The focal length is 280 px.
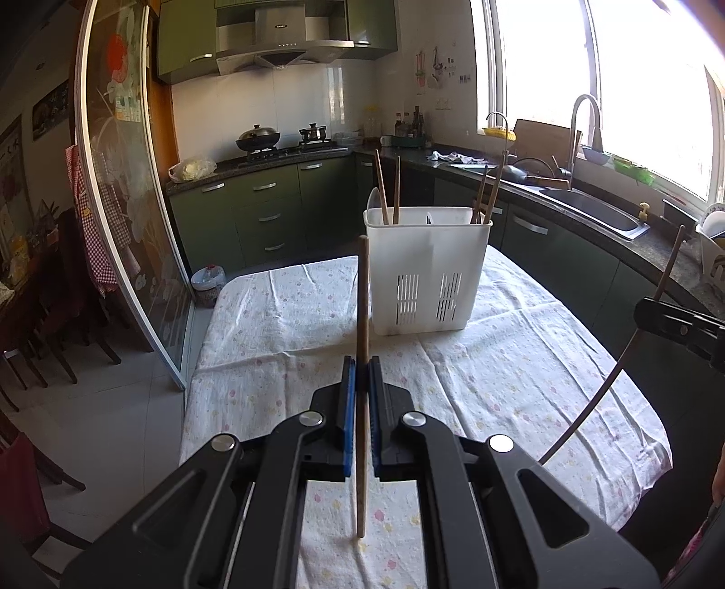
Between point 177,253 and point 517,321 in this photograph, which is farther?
point 177,253

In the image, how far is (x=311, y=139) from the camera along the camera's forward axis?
1815 mm

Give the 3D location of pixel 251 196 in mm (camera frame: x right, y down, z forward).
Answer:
(-703, -649, 1632)

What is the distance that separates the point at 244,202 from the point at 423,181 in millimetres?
1144

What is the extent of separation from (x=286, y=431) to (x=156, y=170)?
1.805 meters

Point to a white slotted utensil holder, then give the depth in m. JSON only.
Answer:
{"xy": [428, 272], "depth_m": 0.315}

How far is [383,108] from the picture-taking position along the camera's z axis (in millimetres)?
2041

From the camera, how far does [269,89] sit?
1.684 m

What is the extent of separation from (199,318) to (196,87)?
1.786 m

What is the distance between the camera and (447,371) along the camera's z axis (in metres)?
0.313

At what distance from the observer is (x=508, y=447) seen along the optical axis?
62 millimetres

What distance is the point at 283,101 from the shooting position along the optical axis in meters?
1.790

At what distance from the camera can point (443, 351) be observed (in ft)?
1.111

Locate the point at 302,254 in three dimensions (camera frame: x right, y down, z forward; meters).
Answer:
(-0.433, -0.313, 2.033)

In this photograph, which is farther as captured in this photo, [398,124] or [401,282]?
[398,124]

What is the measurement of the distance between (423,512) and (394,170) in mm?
1470

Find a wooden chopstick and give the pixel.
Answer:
[361,326]

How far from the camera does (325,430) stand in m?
0.078

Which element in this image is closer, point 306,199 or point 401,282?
point 401,282
